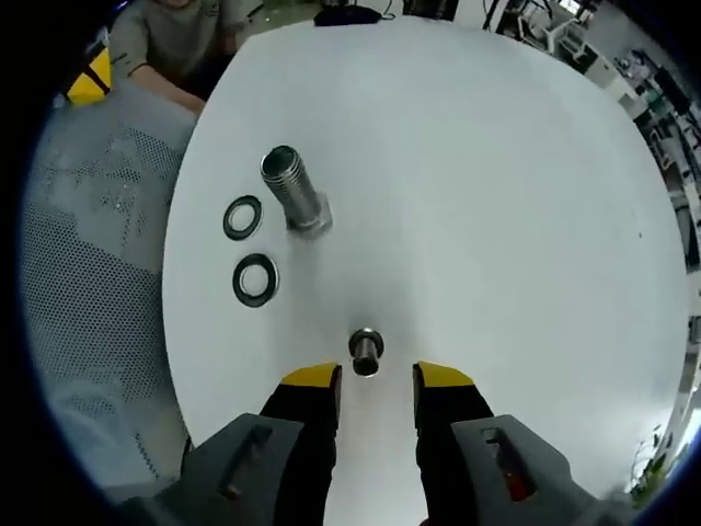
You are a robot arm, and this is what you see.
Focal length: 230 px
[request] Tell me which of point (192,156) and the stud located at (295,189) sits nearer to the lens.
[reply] stud located at (295,189)
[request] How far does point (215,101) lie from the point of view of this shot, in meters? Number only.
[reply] 0.189
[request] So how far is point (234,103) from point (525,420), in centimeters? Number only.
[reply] 41.8
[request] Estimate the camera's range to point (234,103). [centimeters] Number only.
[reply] 18.4
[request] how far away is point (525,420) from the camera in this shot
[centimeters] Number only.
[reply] 12.2
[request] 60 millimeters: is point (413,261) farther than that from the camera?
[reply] Yes.
